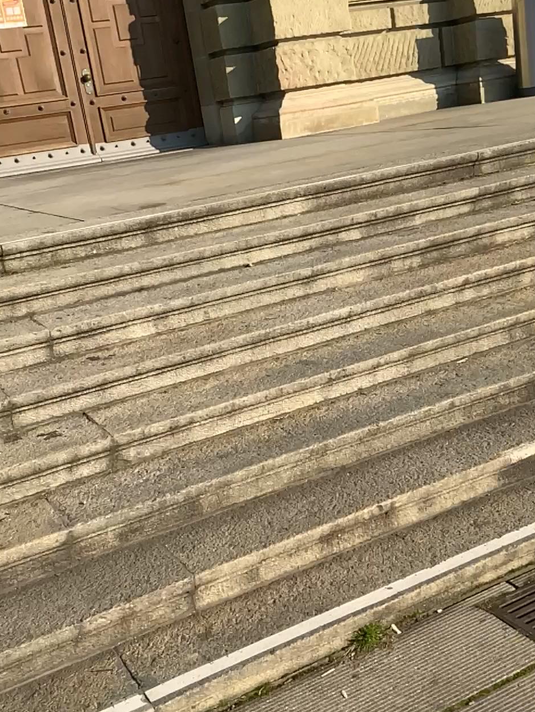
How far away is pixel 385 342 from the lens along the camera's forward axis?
12.6 ft

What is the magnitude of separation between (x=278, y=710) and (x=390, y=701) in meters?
0.30

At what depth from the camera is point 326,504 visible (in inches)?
120

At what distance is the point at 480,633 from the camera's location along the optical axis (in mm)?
2647

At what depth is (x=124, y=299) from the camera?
390 cm

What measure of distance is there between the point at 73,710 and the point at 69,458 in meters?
0.94

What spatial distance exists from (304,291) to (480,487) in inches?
51.8

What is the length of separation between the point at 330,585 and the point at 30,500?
39.8 inches

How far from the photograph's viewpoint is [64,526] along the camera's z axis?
2.91 m

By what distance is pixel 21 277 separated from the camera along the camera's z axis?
13.2 ft

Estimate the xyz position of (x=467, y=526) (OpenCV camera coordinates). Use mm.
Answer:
(668, 569, 3034)

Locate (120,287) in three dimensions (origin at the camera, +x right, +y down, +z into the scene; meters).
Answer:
(-0.64, -0.30, 3.99)

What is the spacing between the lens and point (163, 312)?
3864 millimetres

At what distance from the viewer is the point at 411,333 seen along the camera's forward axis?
3905 millimetres

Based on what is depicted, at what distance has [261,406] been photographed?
344cm

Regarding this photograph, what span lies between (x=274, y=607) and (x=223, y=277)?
1.79 m

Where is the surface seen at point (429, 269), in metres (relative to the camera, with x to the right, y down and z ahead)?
(0.77, -0.41, 4.29)
